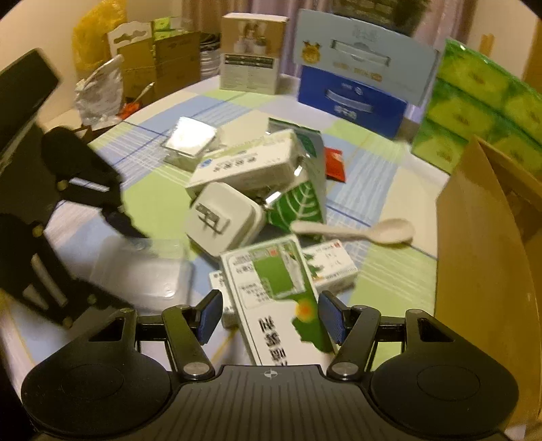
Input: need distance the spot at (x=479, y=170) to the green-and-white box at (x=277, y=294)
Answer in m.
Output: 0.259 meters.
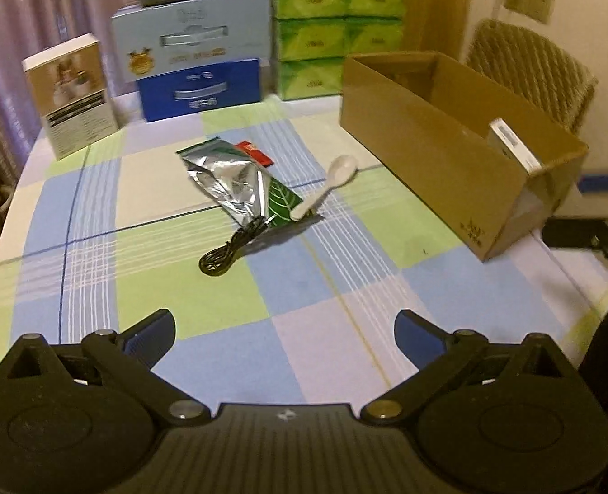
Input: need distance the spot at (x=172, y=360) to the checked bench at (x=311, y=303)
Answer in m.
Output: 0.142 meters.
